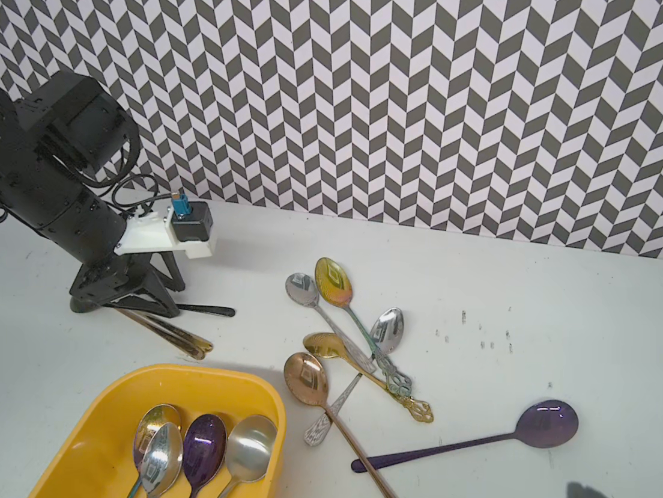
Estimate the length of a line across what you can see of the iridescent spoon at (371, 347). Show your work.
Real size ~ 18.6 cm
Opposite edges: (319, 260), (401, 395)
Apparent size = sqrt((401 - 319)**2 + (395 - 260)**2) = 158 px
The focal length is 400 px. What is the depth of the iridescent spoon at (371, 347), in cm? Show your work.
Distance from the camera = focal length * real size / apparent size = 400 * 18.6 / 158 = 47.1 cm
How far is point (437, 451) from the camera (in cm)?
36.8
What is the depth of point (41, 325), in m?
0.465
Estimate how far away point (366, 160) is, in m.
0.563
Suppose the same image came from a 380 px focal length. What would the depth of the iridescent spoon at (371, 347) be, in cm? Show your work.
Distance from the camera = focal length * real size / apparent size = 380 * 18.6 / 158 = 44.7 cm
